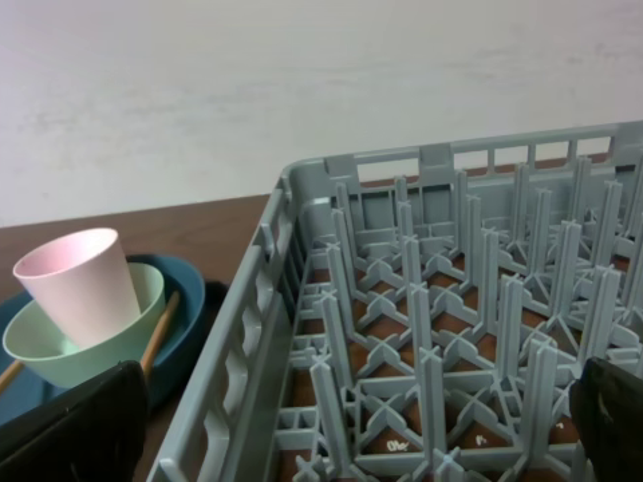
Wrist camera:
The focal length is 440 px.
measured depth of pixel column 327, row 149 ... 584 millimeters.
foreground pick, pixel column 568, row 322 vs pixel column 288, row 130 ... Pixel column 568, row 322.
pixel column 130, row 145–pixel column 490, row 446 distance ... 565 millimeters.
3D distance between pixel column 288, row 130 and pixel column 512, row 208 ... 307 millimeters.
